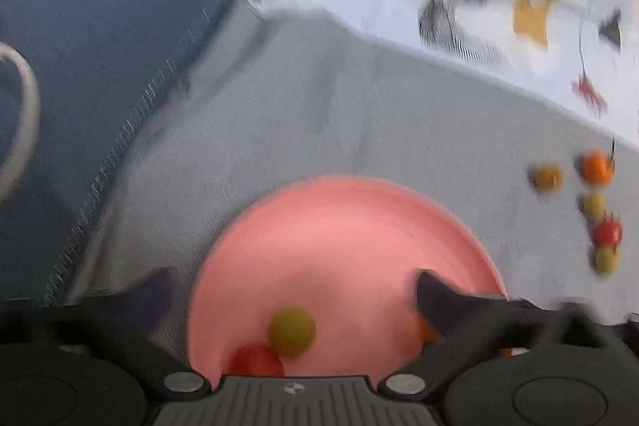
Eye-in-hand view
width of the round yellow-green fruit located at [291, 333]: 1.0 in
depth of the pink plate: 9.4 in
